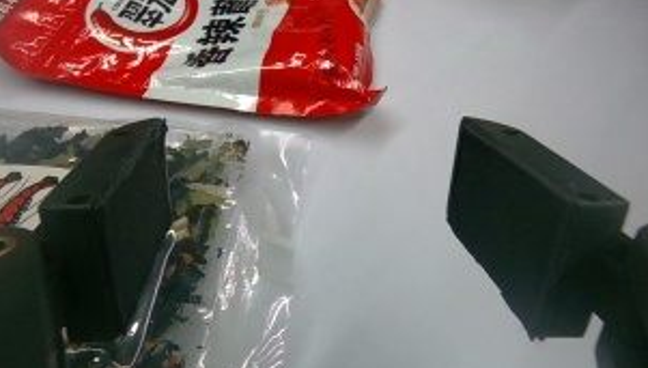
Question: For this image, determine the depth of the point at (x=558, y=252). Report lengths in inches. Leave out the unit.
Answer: 3.2

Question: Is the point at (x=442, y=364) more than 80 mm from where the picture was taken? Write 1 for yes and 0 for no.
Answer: 1

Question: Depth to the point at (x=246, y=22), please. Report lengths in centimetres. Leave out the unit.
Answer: 27.0

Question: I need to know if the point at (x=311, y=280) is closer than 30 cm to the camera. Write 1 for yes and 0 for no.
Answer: 1

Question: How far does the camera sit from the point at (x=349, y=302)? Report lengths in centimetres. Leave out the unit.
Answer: 17.7

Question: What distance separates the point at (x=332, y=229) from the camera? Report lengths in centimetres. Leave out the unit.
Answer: 19.7

